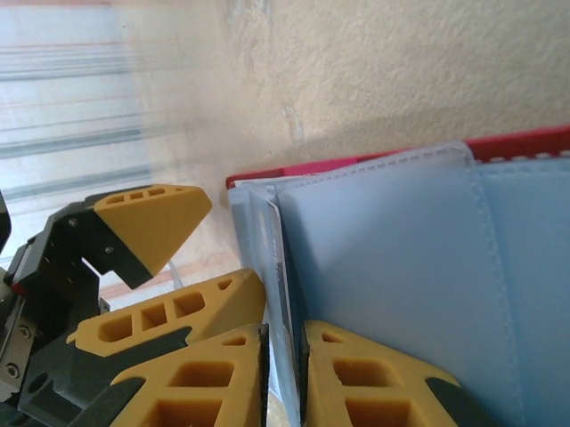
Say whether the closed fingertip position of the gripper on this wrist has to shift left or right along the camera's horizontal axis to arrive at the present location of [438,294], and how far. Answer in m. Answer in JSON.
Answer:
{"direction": "right", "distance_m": 0.028}

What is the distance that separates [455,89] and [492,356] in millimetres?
44

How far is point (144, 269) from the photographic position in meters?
0.218

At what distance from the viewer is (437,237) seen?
61mm

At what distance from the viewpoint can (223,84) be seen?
0.511ft

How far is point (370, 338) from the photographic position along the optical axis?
83 mm

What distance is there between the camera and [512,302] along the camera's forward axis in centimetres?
5.3

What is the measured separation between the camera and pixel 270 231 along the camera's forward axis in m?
0.111

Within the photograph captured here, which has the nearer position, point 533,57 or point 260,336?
point 533,57

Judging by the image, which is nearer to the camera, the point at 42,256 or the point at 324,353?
the point at 324,353

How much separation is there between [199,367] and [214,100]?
0.135m

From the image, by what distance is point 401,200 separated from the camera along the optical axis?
0.219 ft

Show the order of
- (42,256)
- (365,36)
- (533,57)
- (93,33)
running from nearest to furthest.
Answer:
(533,57)
(365,36)
(42,256)
(93,33)

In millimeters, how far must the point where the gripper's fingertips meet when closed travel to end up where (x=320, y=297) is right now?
14

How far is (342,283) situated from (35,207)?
26.95 inches

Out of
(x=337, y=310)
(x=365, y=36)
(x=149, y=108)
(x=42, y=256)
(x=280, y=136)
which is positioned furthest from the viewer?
(x=149, y=108)

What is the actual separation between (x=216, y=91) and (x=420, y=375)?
14.7cm

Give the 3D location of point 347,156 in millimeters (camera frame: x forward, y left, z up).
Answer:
(86, -16, 14)

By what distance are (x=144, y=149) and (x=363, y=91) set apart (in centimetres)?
64.9

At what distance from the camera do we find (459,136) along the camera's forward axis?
2.26 inches

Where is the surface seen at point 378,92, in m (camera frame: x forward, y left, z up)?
(0.072, -0.020, 0.024)

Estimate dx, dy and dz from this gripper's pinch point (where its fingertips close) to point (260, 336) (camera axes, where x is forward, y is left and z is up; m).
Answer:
(-0.013, 0.006, 0.005)

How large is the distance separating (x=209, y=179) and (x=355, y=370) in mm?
170

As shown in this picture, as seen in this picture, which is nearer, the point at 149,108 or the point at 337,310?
the point at 337,310

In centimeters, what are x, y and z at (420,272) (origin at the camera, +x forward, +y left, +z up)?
(6.6, -2.6, -1.2)

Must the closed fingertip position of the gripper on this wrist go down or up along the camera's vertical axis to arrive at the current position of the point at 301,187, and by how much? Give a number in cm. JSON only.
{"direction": "up", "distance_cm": 4.0}

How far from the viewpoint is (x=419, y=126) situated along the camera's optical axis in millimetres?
64
